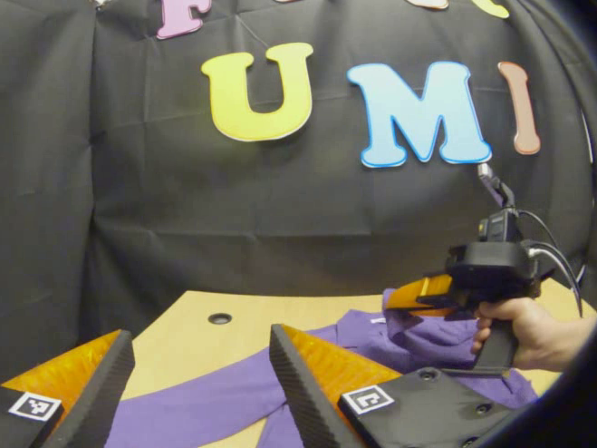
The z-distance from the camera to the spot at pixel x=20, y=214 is 597mm.
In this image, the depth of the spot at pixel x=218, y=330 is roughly 586mm.
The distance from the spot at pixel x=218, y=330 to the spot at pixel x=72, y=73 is 1266mm.
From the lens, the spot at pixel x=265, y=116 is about 816mm away.
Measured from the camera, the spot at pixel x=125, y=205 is 904mm away.
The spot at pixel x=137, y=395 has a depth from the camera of 341mm.
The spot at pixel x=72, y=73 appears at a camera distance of 790mm.
